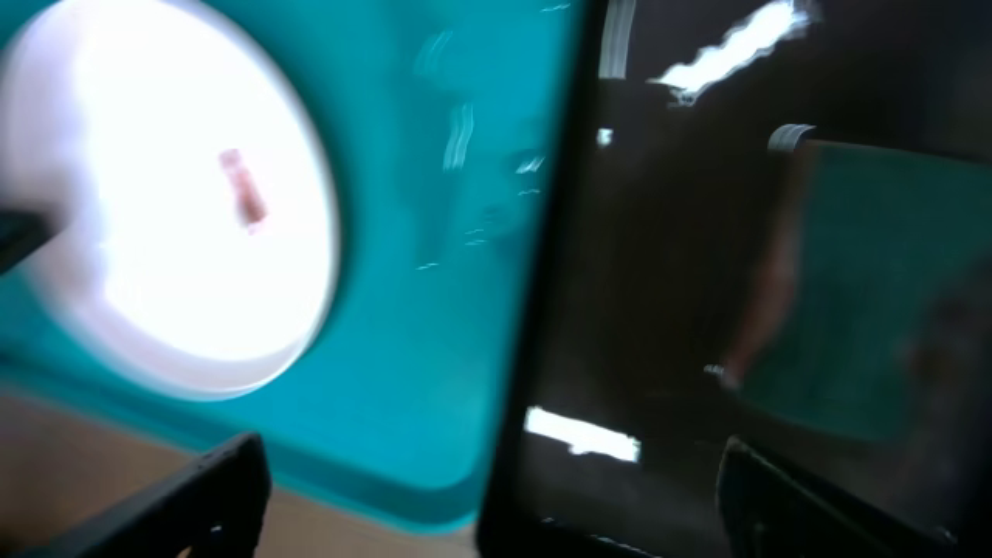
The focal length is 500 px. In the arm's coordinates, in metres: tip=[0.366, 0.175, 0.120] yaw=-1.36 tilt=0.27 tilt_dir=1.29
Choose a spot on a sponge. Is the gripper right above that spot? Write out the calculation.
Sponge: at (868, 295)
Going straight down, the gripper lands at: (563, 277)
Offset right in the picture ≈ 0.101 m
Offset up in the picture ≈ 0.009 m, after correcting for the viewing angle (in raw pixels, the point is below the landing spot)
Picture right, in the arm's axes = (cos(yaw), sin(yaw)) = (cos(-1.36), sin(-1.36)) = (0.209, -0.978)
Picture up, in the arm's axes = (-sin(yaw), cos(yaw)) = (0.978, 0.209)
Move = offset right × picture right + offset up × picture up = 0.101 × (0.209, -0.978) + 0.009 × (0.978, 0.209) = (0.030, -0.097) m
New position = tip + move = (0.366, 0.175) + (0.030, -0.097) = (0.396, 0.078) m
Length of the move = √(0.030² + (-0.097)²) = 0.102 m
Lined up (within 0.02 m)? 0.102 ≥ 0.02, so no
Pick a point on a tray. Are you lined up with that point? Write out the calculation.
Tray: at (450, 310)
Going straight down, the gripper lands at: (563, 277)
Offset right in the picture ≈ -0.049 m
Offset up in the picture ≈ -0.020 m
Picture right, in the arm's axes = (cos(yaw), sin(yaw)) = (cos(-1.36), sin(-1.36)) = (0.209, -0.978)
Picture up, in the arm's axes = (-sin(yaw), cos(yaw)) = (0.978, 0.209)
Move = offset right × picture right + offset up × picture up = -0.049 × (0.209, -0.978) + (-0.020) × (0.978, 0.209) = (-0.030, 0.044) m
New position = tip + move = (0.366, 0.175) + (-0.030, 0.044) = (0.336, 0.219) m
Length of the move = √((-0.030)² + 0.044²) = 0.053 m
Lined up (within 0.02 m)? 0.053 ≥ 0.02, so no
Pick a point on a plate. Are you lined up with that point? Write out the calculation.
Plate: at (155, 247)
Going straight down, the gripper lands at: (563, 277)
Offset right in the picture ≈ -0.210 m
Offset up in the picture ≈ 0.000 m
Picture right, in the arm's axes = (cos(yaw), sin(yaw)) = (cos(-1.36), sin(-1.36)) = (0.209, -0.978)
Picture up, in the arm's axes = (-sin(yaw), cos(yaw)) = (0.978, 0.209)
Move = offset right × picture right + offset up × picture up = -0.210 × (0.209, -0.978) + 0.000 × (0.978, 0.209) = (-0.044, 0.205) m
New position = tip + move = (0.366, 0.175) + (-0.044, 0.205) = (0.322, 0.380) m
Length of the move = √((-0.044)² + 0.205²) = 0.210 m
Lined up (within 0.02 m)? 0.210 ≥ 0.02, so no
